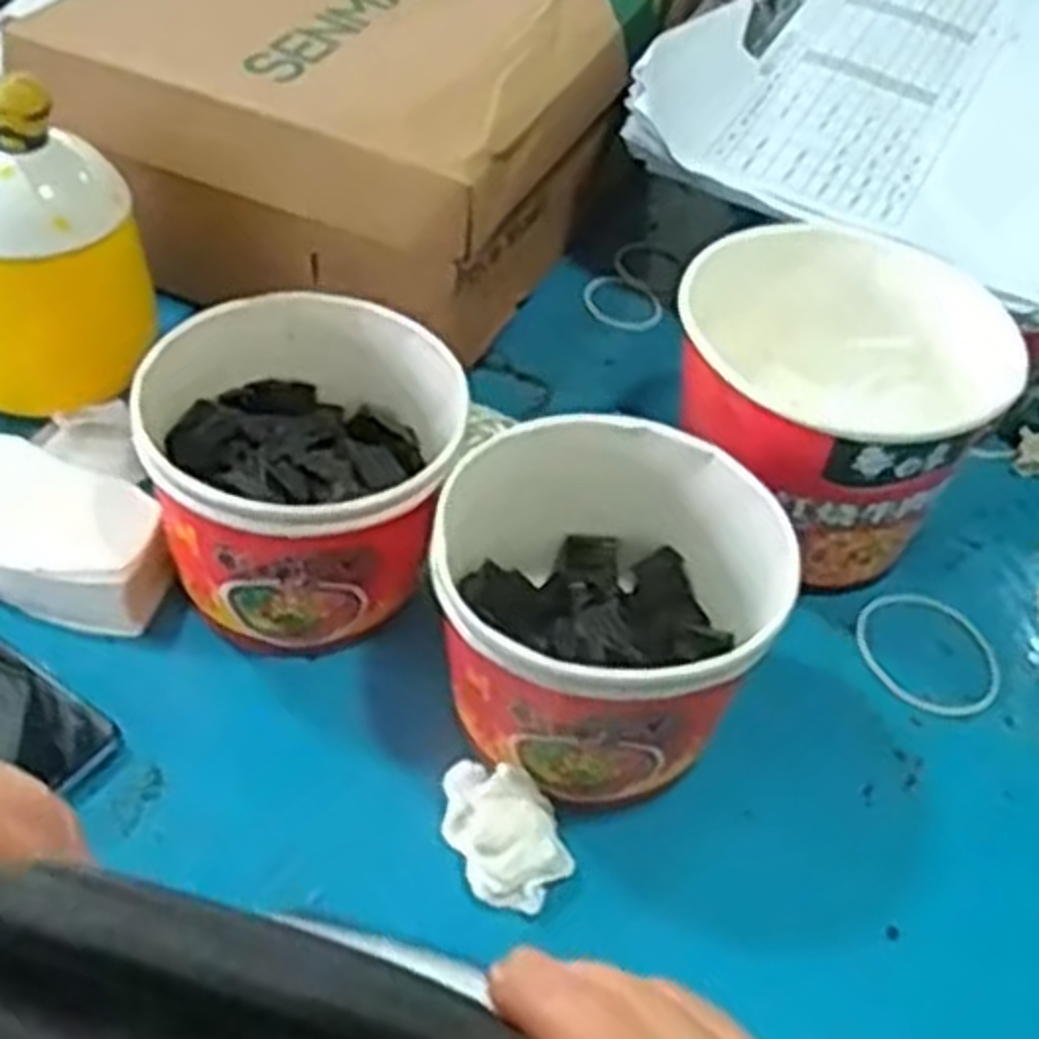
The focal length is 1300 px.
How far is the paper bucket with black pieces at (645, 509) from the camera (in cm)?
45.6
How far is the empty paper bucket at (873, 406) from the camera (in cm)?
53.1
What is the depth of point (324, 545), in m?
0.446
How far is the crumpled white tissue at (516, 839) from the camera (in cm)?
42.7
